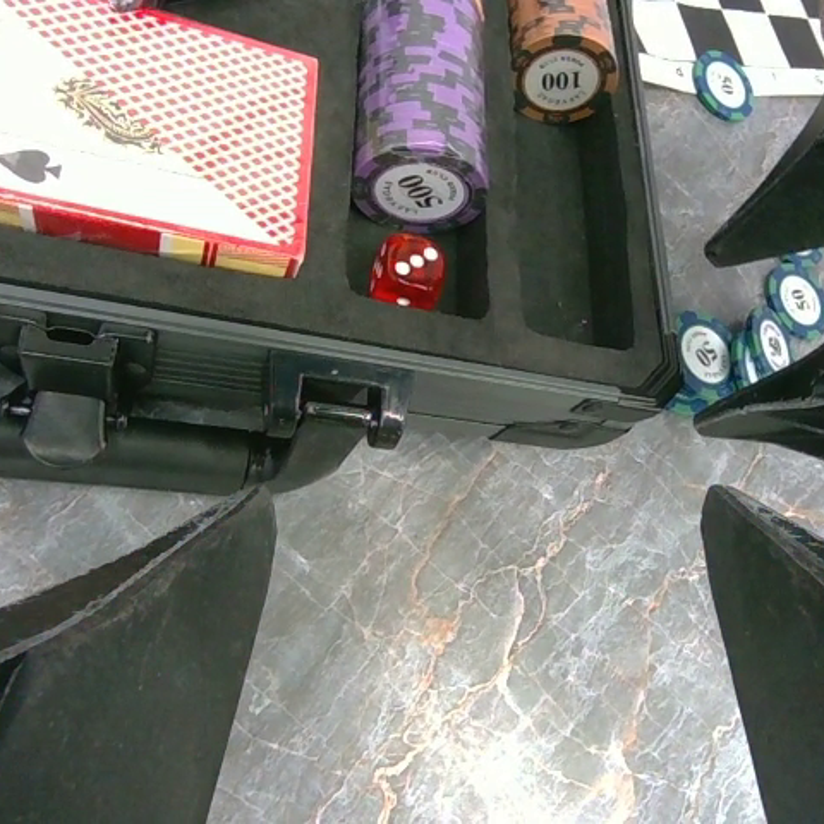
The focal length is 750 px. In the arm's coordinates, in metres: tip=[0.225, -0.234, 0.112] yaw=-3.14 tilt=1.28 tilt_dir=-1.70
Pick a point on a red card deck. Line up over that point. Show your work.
Red card deck: pixel (69, 119)
Where the gripper would land: (360, 578)
Gap right in the picture: about -0.092 m
Gap up in the picture: about 0.086 m
Picture right, in the arm's axes = (cos(yaw), sin(yaw)) = (cos(-3.14), sin(-3.14)) = (-1.000, -0.002)
Picture up, in the arm's axes = (-sin(yaw), cos(yaw)) = (0.002, -1.000)
Move = gap right * picture right + gap up * picture up = -0.092 * (-1.000, -0.002) + 0.086 * (0.002, -1.000) = (0.092, -0.086) m
Goal = tip + move = (0.225, -0.234) + (0.092, -0.086) = (0.317, -0.320) m
Length of the move = sqrt(0.092^2 + (-0.086)^2) = 0.126 m
Lined up before the move (within 0.02 m)? 0.126 >= 0.02, so no
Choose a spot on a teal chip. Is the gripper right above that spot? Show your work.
Teal chip: pixel (720, 81)
Where the gripper would land: (360, 578)
Gap right in the picture: about 0.171 m
Gap up in the picture: about 0.263 m
Picture right, in the arm's axes = (cos(yaw), sin(yaw)) = (cos(-3.14), sin(-3.14)) = (-1.000, -0.002)
Picture up, in the arm's axes = (-sin(yaw), cos(yaw)) = (0.002, -1.000)
Move = gap right * picture right + gap up * picture up = 0.171 * (-1.000, -0.002) + 0.263 * (0.002, -1.000) = (-0.170, -0.263) m
Goal = tip + move = (0.225, -0.234) + (-0.170, -0.263) = (0.055, -0.497) m
Length of the move = sqrt((-0.170)^2 + (-0.263)^2) = 0.313 m
Lined up (within 0.02 m)? 0.313 >= 0.02, so no
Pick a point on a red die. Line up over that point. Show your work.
Red die: pixel (407, 275)
Where the gripper would land: (360, 578)
Gap right in the picture: about -0.007 m, after correcting for the viewing angle (in raw pixels, the point is right of the landing spot)
Gap up in the picture: about 0.074 m
Picture right, in the arm's axes = (cos(yaw), sin(yaw)) = (cos(-3.14), sin(-3.14)) = (-1.000, -0.002)
Picture up, in the arm's axes = (-sin(yaw), cos(yaw)) = (0.002, -1.000)
Move = gap right * picture right + gap up * picture up = -0.007 * (-1.000, -0.002) + 0.074 * (0.002, -1.000) = (0.007, -0.074) m
Goal = tip + move = (0.225, -0.234) + (0.007, -0.074) = (0.232, -0.308) m
Length of the move = sqrt(0.007^2 + (-0.074)^2) = 0.074 m
Lined up before the move (within 0.02 m)? 0.074 >= 0.02, so no
